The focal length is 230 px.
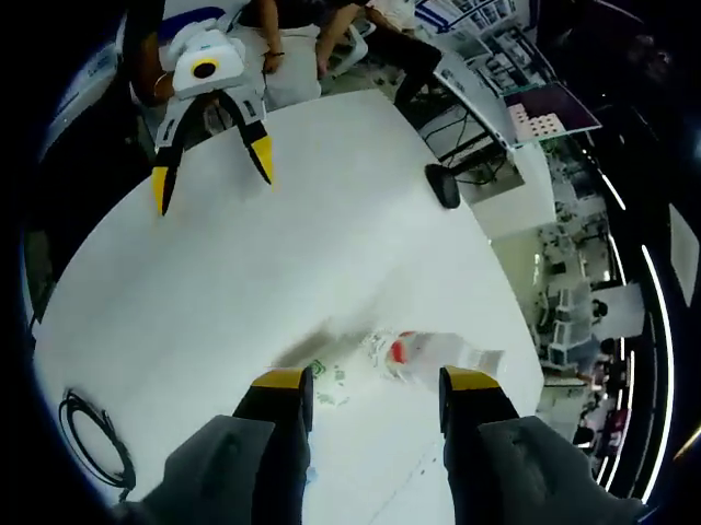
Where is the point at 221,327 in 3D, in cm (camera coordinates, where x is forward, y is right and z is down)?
(19.6, -15.5, 6.2)

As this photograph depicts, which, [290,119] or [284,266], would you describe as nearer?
[284,266]

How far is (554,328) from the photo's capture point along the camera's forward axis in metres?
2.374

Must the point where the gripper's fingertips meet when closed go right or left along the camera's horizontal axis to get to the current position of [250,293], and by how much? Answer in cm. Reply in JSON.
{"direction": "left", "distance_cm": 14.1}

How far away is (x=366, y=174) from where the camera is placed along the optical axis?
343 mm

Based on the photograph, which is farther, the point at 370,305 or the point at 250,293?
the point at 370,305

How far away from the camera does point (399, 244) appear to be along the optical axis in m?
0.354

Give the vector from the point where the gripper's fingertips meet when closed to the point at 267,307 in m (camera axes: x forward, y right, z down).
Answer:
(0.101, -0.124, -0.011)

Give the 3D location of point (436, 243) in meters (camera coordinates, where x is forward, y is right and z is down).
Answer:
(0.407, 0.113, -0.042)

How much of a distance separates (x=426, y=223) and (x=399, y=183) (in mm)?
86

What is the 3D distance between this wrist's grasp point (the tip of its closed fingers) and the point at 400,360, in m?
0.081

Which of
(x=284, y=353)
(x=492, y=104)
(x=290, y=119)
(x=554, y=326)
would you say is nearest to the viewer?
(x=284, y=353)

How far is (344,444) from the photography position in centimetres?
23.9

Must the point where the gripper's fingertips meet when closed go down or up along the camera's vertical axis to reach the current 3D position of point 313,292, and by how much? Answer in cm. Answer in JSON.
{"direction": "up", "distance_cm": 2.5}

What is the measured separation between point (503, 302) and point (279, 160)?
0.582 m

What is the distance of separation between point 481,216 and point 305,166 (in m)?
1.961

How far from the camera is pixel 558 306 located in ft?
8.494

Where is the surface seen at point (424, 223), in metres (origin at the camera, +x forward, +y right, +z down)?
(0.397, 0.089, -0.076)

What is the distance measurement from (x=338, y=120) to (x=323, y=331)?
329 millimetres

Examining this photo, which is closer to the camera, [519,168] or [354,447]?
[354,447]

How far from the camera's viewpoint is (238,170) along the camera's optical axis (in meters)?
0.230

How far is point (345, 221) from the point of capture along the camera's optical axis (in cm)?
30.6

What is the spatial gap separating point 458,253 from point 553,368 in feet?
10.033

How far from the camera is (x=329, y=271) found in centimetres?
27.9

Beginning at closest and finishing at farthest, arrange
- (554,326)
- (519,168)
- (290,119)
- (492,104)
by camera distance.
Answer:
(290,119)
(492,104)
(519,168)
(554,326)

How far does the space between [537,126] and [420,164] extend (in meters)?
0.321

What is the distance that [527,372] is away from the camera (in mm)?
606
